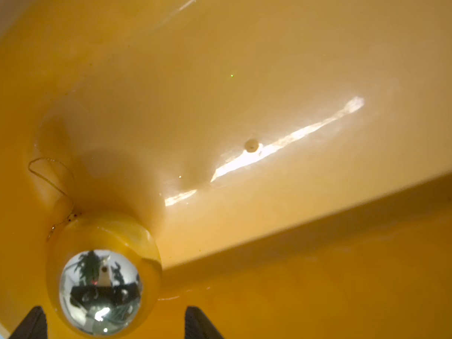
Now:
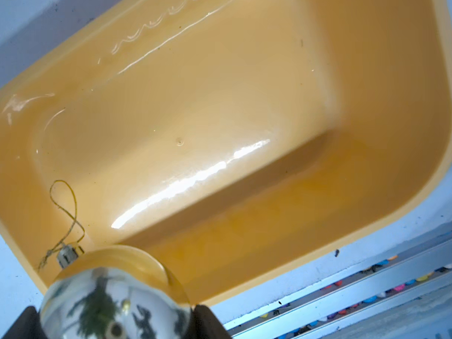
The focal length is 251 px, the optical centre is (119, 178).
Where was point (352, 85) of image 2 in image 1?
out of view
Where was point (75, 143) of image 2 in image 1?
[85, 145]
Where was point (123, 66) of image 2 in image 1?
[159, 19]
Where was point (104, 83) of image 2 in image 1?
[127, 51]
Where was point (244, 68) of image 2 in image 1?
[405, 6]
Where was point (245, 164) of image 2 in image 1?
[366, 183]
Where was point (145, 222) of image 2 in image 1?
[187, 253]
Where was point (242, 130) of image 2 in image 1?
[373, 128]
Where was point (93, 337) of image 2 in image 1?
moved
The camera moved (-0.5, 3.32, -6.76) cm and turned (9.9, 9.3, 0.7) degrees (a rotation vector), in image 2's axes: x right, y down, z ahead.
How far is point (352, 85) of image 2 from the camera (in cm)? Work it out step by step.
Same point in image 1: out of view, so can't triangulate
Depth by eye: about 16.8 cm
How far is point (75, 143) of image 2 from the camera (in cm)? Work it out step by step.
Same point in image 1: (85, 145)
Lens distortion: small
With the camera's turn undone = (85, 145) rotated by (-9.9, -9.3, -0.7) degrees = (42, 189)
Shift in y = 189 - 143 = 46 px
Pixels from centre = 189 - 178 = 11 px
Depth = (focal length * move down - pixels from centre * move ahead) / shift = (251 * 3.32 - 11 * (-6.76)) / 46 = (833.32 - (-74.36)) / 46 = 907.68 / 46 = 19.7 cm
